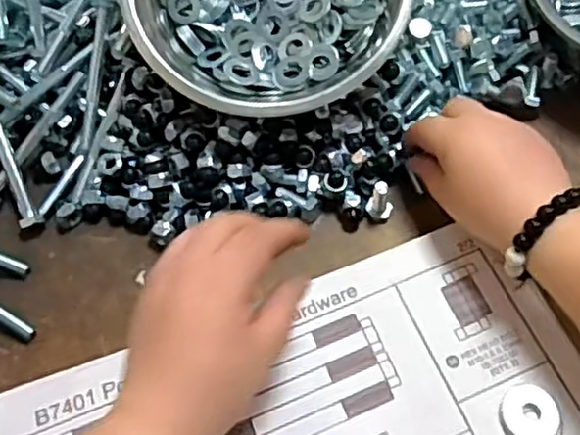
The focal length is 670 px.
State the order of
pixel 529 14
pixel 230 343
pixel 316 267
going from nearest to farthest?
pixel 230 343 < pixel 316 267 < pixel 529 14

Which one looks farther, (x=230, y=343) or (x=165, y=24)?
(x=165, y=24)

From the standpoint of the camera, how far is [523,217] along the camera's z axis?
1.139ft

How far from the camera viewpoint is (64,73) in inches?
18.36

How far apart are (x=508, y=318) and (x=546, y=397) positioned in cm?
4.5

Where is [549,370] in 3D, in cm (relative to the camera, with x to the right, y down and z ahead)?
(14.0, 8.2, 37.4)

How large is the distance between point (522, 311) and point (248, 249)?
0.550 ft

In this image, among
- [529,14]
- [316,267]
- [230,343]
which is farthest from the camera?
[529,14]

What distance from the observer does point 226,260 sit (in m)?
0.324

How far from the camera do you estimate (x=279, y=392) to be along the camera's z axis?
0.383 meters

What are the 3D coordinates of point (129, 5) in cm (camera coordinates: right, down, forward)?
(-10.2, -13.6, 41.9)

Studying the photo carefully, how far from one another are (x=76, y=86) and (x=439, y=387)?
30.7 cm

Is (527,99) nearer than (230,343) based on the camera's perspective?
No

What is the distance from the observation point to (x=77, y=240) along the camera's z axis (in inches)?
17.77

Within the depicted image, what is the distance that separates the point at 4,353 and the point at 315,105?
0.785 feet

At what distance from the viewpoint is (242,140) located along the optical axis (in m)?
0.435

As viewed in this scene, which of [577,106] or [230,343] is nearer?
[230,343]

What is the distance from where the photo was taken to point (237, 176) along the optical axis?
17.38 inches

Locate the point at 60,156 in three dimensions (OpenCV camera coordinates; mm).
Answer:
(-161, -44, 475)

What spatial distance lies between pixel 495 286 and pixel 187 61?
0.788 ft

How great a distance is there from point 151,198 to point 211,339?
0.542ft

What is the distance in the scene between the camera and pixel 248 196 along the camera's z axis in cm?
44.4

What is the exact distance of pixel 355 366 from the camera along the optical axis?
0.385 m
